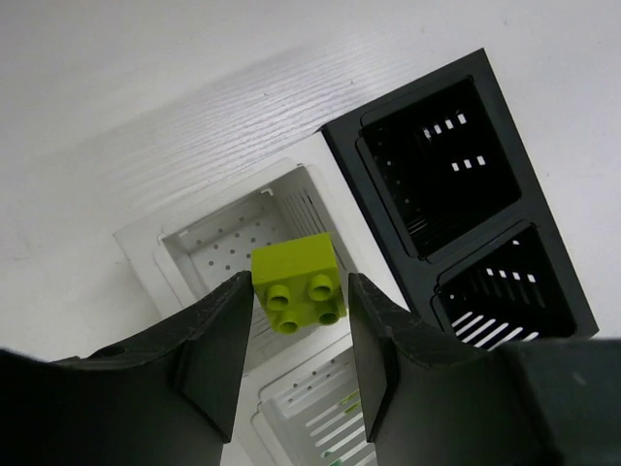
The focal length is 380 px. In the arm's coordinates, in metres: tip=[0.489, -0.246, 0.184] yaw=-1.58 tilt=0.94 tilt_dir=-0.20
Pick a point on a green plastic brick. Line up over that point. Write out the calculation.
Green plastic brick: pixel (296, 282)
Going straight down, the gripper lands at: (298, 279)
Error right in the picture ≈ -0.002 m
Error up in the picture ≈ 0.000 m
Picture right, in the arm's axes = (cos(yaw), sin(yaw)) = (cos(-1.58), sin(-1.58)) = (-0.009, -1.000)
Picture up, in the arm's axes = (-sin(yaw), cos(yaw)) = (1.000, -0.009)
Move = error right × picture right + error up × picture up = -0.002 × (-0.009, -1.000) + 0.000 × (1.000, -0.009) = (0.000, 0.002) m
Goal = tip + move = (0.489, -0.246) + (0.000, 0.002) = (0.489, -0.244) m
Length of the move = √(0.000² + 0.002²) = 0.002 m
Lined up before the move (within 0.02 m)? 0.002 < 0.02, so yes
